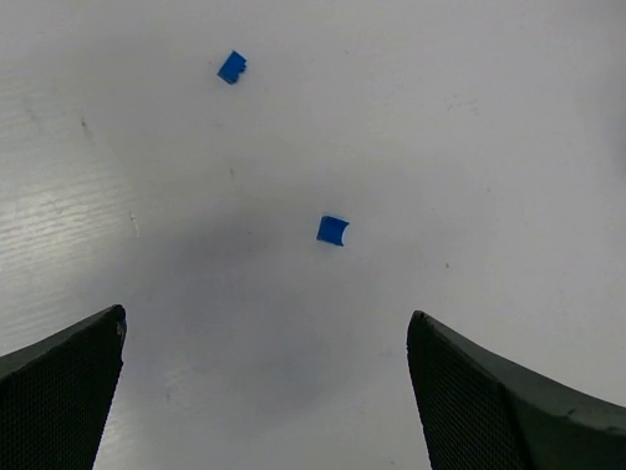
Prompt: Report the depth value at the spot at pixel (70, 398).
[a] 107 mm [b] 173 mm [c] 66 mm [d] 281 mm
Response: [a] 107 mm

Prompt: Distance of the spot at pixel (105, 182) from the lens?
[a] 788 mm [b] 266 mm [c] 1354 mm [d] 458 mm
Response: [b] 266 mm

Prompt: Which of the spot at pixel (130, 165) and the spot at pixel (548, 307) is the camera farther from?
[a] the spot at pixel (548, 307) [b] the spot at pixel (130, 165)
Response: [a] the spot at pixel (548, 307)

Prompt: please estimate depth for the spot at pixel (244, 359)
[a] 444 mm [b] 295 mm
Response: [b] 295 mm

